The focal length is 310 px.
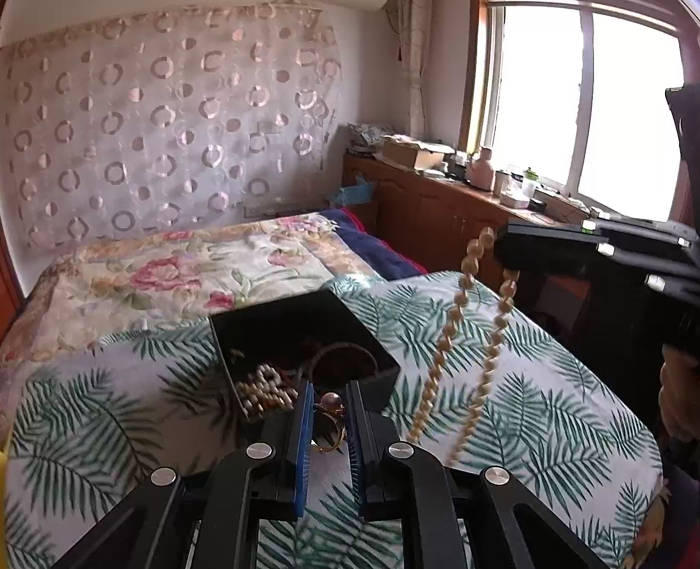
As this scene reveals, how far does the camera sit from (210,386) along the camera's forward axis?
26.2 cm

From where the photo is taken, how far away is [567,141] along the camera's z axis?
131.6cm

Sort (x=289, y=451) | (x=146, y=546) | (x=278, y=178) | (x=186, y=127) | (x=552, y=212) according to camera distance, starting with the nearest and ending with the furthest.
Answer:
1. (x=146, y=546)
2. (x=289, y=451)
3. (x=552, y=212)
4. (x=186, y=127)
5. (x=278, y=178)

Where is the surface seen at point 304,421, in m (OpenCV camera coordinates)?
(-0.014, 0.043, 0.091)

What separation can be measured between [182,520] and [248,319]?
9.57 inches

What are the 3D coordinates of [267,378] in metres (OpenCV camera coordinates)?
(-0.072, 0.082, 0.258)

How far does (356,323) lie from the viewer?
28.7cm

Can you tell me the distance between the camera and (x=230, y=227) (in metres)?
1.336

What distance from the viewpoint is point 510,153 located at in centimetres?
167.3

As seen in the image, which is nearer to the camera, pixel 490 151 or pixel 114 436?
pixel 114 436

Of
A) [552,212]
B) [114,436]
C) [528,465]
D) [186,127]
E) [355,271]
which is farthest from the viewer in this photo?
[186,127]

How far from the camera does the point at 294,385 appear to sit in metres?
0.259

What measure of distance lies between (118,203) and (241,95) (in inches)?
40.16

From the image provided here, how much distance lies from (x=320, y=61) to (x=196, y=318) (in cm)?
191.6

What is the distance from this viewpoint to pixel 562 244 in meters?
0.103

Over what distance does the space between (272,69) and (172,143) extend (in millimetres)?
782

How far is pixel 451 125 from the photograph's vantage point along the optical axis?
184.7 cm

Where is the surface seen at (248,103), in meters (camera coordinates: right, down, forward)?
(-0.618, -1.171, 1.676)

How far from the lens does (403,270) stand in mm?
1121

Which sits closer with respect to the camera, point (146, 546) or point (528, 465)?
point (146, 546)

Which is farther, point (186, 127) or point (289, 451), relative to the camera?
point (186, 127)

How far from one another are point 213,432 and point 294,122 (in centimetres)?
208.5

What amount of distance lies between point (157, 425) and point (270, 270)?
855 millimetres
